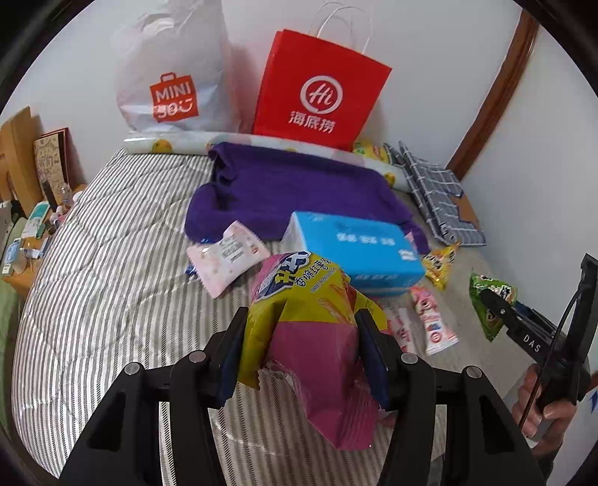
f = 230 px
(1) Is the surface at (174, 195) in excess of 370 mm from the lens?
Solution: No.
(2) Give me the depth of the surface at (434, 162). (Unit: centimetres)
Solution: About 67.7 cm.
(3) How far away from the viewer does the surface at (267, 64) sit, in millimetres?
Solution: About 358 mm.
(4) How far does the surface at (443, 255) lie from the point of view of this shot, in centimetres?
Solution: About 32.9 cm.
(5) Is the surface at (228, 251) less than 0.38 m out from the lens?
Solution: Yes.
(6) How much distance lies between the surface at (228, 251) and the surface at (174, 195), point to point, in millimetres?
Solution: About 164 mm.
